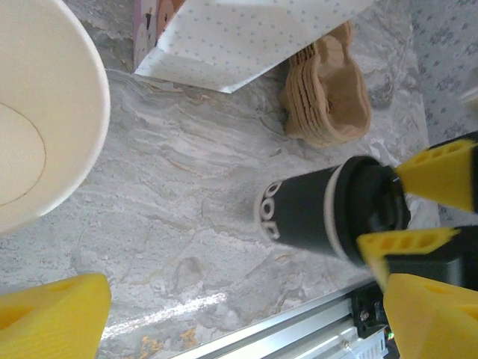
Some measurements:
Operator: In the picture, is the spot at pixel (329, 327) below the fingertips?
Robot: Yep
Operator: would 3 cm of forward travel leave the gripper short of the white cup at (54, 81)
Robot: Yep
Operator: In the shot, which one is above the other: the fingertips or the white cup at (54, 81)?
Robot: The white cup at (54, 81)
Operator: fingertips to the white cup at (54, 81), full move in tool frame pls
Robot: 0.080 m to the left / 0.057 m up / 0.056 m forward
